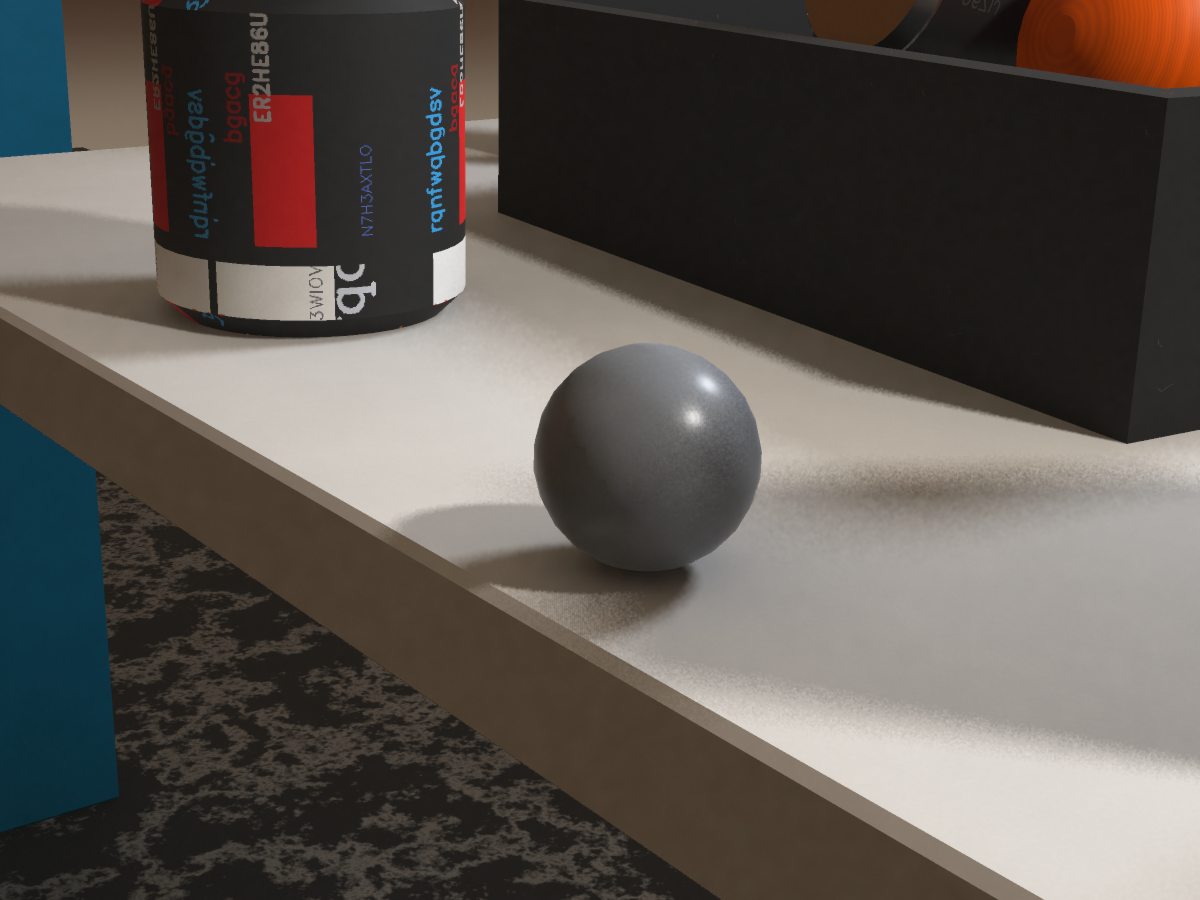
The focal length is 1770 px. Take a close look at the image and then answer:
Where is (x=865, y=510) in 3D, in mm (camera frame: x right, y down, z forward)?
(52, 12, 345)

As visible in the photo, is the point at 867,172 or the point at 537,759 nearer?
the point at 537,759

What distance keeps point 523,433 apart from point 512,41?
0.847 feet

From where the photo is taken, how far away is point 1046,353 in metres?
0.406

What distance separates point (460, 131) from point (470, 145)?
1.031ft

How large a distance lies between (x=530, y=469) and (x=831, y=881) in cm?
14.1

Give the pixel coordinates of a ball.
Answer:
(647, 457)

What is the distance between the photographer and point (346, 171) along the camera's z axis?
1.460 feet

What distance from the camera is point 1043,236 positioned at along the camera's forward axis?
402 mm

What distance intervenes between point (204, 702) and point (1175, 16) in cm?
165.9

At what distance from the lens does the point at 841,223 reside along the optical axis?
1.525ft

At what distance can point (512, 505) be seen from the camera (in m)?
0.344

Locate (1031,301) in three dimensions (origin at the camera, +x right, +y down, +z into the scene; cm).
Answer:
(9.9, -3.4, 40.8)

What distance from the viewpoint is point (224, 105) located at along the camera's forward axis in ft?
1.442

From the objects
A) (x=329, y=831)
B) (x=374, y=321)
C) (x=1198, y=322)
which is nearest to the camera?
(x=1198, y=322)

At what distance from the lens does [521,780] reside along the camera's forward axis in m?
1.801

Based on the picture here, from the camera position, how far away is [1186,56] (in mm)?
449

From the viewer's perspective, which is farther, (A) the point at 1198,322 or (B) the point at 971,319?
(B) the point at 971,319
